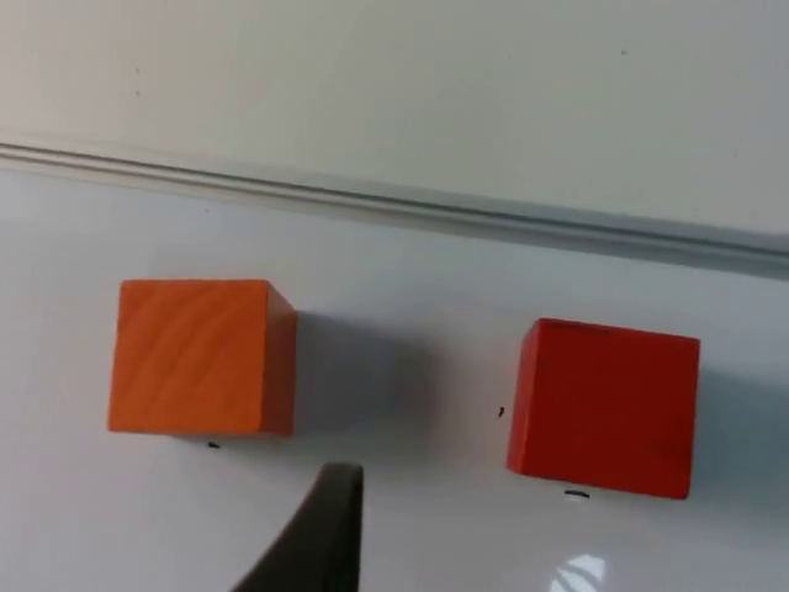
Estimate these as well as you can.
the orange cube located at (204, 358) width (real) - 6.5 centimeters
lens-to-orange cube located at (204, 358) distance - 24.4 centimeters
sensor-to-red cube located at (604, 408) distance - 23.2 centimeters
